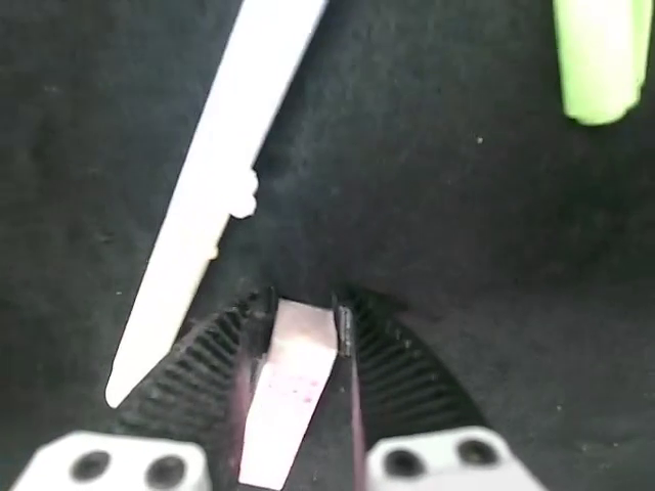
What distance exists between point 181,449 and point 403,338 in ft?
0.170

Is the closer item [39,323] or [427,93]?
[427,93]

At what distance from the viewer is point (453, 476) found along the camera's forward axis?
2.88 inches

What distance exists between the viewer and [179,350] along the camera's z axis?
0.103 metres

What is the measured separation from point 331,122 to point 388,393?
2.22 inches

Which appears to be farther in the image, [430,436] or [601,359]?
[601,359]

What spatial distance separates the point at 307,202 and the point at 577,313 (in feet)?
0.239

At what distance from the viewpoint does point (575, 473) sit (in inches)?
5.80

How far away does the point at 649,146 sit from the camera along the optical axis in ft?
0.310

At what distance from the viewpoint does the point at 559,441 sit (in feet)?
0.455

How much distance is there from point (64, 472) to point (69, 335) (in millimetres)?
68

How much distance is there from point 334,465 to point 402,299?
0.074 m

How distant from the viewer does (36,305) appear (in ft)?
0.419

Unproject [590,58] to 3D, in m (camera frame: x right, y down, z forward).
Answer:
(0.049, -0.033, 0.085)

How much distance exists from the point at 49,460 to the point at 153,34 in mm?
78

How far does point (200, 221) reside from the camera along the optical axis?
109 millimetres

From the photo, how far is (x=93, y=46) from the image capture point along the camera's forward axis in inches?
3.66

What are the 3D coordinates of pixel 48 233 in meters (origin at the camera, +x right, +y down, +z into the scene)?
(-0.068, -0.002, 0.116)

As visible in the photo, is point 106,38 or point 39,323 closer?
point 106,38

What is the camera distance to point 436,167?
10.0 centimetres

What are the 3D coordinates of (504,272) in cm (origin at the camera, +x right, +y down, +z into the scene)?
(4.4, 0.8, 11.2)
